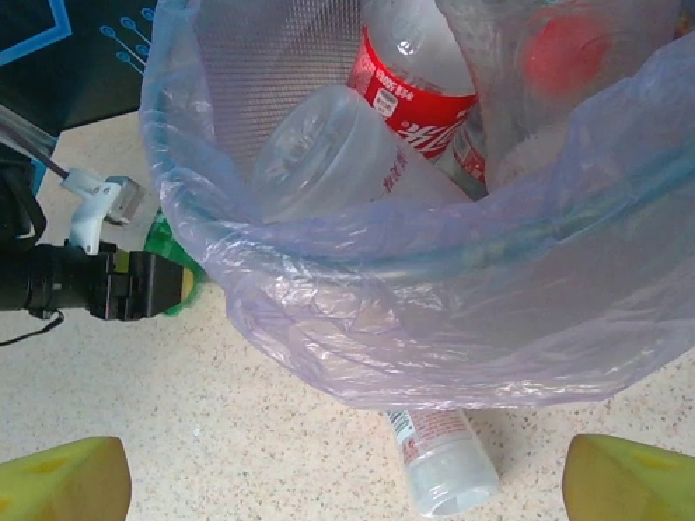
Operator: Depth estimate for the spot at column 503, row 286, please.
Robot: 0.12 m
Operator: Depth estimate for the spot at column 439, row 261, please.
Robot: 0.13 m
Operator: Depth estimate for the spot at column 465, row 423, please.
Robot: 0.35 m
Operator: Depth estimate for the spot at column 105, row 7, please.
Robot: 0.61 m
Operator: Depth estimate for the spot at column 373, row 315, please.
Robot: 0.14 m
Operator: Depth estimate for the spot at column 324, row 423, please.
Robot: 0.45 m
